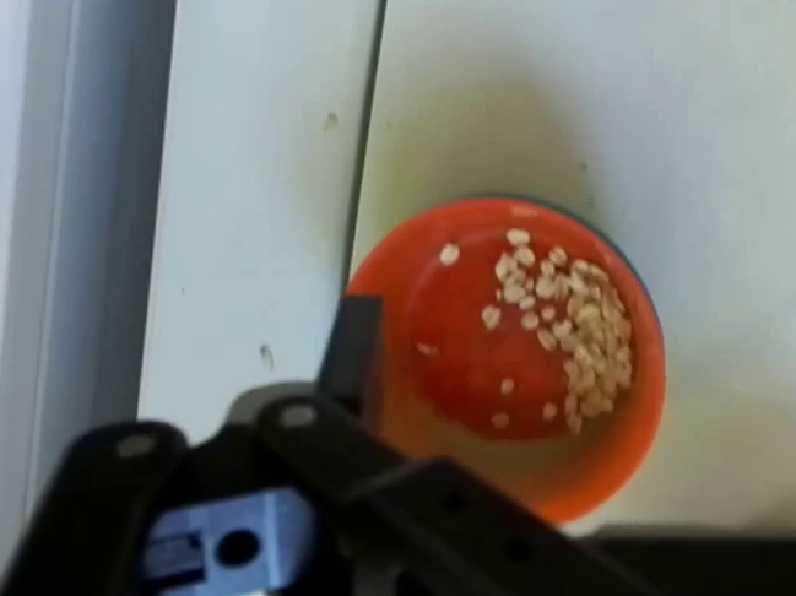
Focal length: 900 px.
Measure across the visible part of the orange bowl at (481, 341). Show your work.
Real span ≈ 12.0 cm
Edges: (359, 268), (660, 419)
Span in pixels = sqrt((660 - 359)^2 + (419 - 268)^2) = 337 px
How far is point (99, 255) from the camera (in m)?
0.467
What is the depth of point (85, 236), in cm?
45.2
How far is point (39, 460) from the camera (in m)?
0.452
